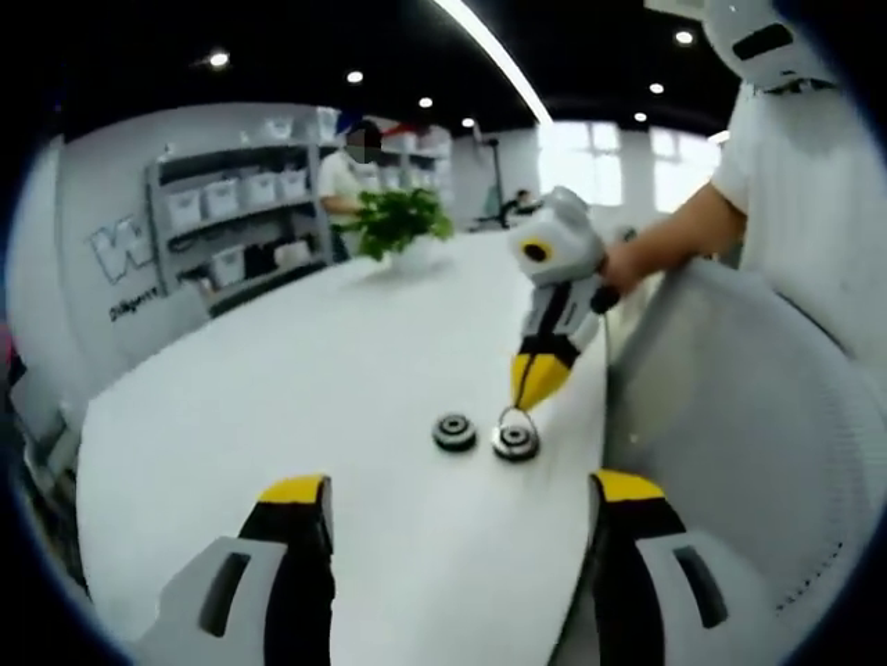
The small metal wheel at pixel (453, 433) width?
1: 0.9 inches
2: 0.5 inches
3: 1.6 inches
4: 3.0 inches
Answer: 3
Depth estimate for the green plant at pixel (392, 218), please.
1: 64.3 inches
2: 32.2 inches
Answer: 2
